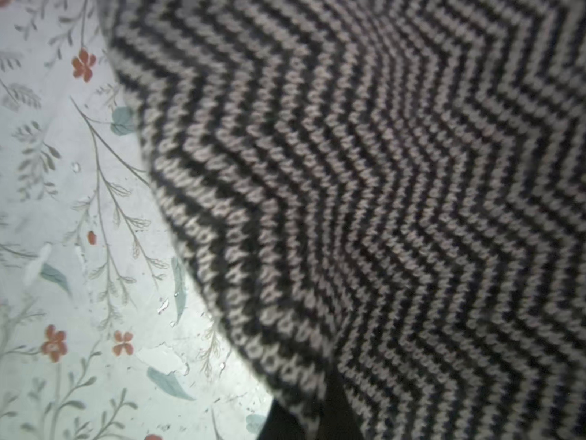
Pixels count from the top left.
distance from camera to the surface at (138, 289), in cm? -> approx. 15.5 centimeters
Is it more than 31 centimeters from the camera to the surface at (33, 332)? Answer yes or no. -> no
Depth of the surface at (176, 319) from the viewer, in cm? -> approx. 15.0 centimeters
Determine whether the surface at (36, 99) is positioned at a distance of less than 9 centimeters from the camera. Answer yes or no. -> no
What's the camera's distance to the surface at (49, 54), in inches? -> approx. 6.8 inches
